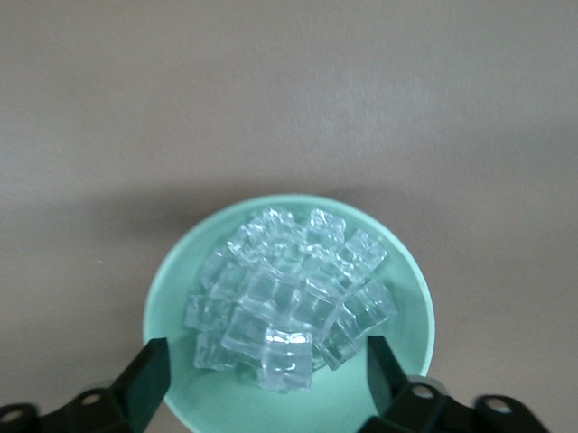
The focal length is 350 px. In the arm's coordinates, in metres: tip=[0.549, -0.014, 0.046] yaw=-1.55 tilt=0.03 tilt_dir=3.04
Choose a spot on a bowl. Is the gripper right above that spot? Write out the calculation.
Bowl: at (211, 401)
Where the gripper would land: (270, 324)
Gap right in the image ≈ -0.032 m
Gap up in the image ≈ -0.038 m
Image right, in the arm's axes = (cos(yaw), sin(yaw)) = (cos(-1.55), sin(-1.55)) = (0.021, -1.000)
Image up, in the arm's axes = (-sin(yaw), cos(yaw)) = (1.000, 0.021)
Move = gap right × image right + gap up × image up = -0.032 × (0.021, -1.000) + (-0.038) × (1.000, 0.021) = (-0.039, 0.031) m
Goal = tip + move = (0.549, -0.014) + (-0.039, 0.031) = (0.510, 0.017) m
Length of the move = √((-0.039)² + 0.031²) = 0.050 m
Lined up (within 0.02 m)? 0.050 ≥ 0.02, so no
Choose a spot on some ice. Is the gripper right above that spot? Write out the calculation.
Ice: at (285, 370)
Where the gripper would land: (270, 324)
Gap right in the image ≈ 0.007 m
Gap up in the image ≈ -0.027 m
Image right, in the arm's axes = (cos(yaw), sin(yaw)) = (cos(-1.55), sin(-1.55)) = (0.021, -1.000)
Image up, in the arm's axes = (-sin(yaw), cos(yaw)) = (1.000, 0.021)
Move = gap right × image right + gap up × image up = 0.007 × (0.021, -1.000) + (-0.027) × (1.000, 0.021) = (-0.027, -0.008) m
Goal = tip + move = (0.549, -0.014) + (-0.027, -0.008) = (0.522, -0.022) m
Length of the move = √((-0.027)² + (-0.008)²) = 0.028 m
Lined up (within 0.02 m)? 0.028 ≥ 0.02, so no
